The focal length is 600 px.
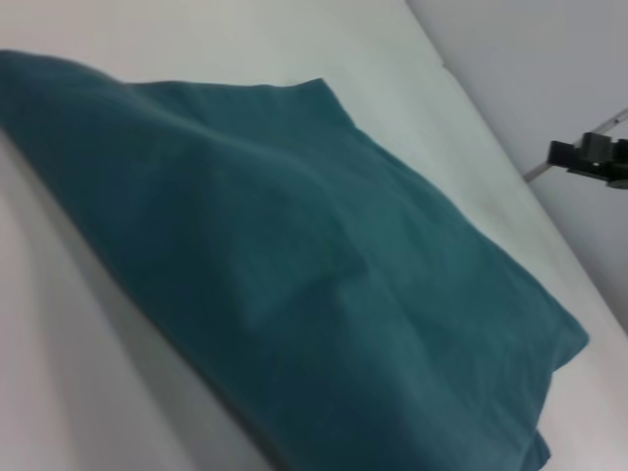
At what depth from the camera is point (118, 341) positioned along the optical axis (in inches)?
8.19

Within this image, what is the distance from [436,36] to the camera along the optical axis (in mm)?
859

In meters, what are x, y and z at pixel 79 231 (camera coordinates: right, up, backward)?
(-0.084, 0.003, -0.223)

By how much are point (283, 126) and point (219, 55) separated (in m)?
0.059

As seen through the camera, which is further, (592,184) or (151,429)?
(592,184)

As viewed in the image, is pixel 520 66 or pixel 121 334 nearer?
pixel 121 334

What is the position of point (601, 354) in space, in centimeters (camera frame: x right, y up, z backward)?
(30.3, -11.9, -62.2)

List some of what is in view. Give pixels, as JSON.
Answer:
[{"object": "blue shirt", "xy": [324, 293]}]

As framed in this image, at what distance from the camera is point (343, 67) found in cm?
53.4

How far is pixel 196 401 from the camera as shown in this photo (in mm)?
218

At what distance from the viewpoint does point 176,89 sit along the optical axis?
0.316m

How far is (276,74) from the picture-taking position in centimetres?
42.4

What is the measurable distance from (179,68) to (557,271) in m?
0.508

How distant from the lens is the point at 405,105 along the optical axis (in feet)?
1.989

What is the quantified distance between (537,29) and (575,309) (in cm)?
37.9

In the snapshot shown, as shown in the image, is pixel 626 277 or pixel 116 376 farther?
pixel 626 277

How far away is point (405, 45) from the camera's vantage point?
0.733 metres
